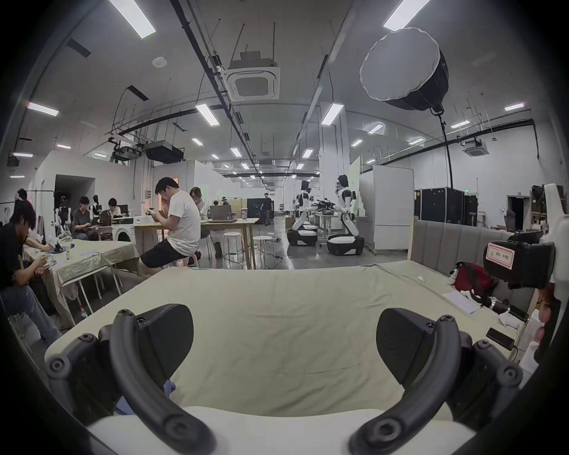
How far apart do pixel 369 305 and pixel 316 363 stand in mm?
404

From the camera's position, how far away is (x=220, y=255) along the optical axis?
2.936 m

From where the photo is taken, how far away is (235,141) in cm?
708.4

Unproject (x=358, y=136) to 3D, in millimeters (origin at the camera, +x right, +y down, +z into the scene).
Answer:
(3423, -4276, 6620)

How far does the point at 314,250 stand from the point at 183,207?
2.725m

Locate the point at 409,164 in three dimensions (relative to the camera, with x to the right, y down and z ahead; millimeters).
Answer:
(6022, -3101, 6379)

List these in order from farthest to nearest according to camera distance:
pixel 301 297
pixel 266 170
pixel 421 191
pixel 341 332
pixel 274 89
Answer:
pixel 266 170 → pixel 421 191 → pixel 274 89 → pixel 301 297 → pixel 341 332

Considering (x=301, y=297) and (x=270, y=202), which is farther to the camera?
(x=270, y=202)

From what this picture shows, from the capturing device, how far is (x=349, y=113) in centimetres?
563.4

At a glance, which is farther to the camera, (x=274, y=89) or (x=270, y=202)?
(x=270, y=202)

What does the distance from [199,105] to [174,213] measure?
10.884 feet

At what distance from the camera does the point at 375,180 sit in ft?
9.626

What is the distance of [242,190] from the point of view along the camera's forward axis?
7.942 metres

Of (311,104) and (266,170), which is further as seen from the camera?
(266,170)

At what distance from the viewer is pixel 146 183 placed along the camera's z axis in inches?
214.88

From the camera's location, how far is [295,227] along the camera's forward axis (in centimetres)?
398.3

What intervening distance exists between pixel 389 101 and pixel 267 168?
785.4 centimetres

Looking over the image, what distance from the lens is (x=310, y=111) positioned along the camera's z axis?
4633 mm

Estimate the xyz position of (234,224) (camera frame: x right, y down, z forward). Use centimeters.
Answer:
(-55.6, -3.4, 181.8)

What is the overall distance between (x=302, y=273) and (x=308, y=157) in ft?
24.749

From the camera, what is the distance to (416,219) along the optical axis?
1.127m

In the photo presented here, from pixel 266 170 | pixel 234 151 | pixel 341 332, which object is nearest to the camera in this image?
pixel 341 332

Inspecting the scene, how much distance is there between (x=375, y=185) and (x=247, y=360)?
3.414 m
